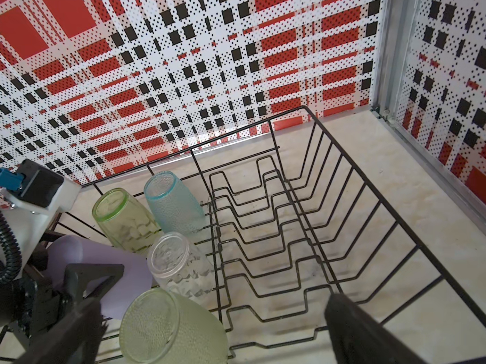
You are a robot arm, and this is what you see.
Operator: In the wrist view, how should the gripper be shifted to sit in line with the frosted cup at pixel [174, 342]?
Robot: left: 30 mm, down: 101 mm
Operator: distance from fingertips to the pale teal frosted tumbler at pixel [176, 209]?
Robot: about 260 mm
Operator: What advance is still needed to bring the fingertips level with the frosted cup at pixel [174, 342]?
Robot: about 50 mm
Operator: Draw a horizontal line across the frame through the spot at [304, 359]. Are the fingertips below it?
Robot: no
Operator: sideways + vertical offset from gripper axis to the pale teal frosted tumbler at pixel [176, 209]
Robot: left: 53 mm, down: 103 mm
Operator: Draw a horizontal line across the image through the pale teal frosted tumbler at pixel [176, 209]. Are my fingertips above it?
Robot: no
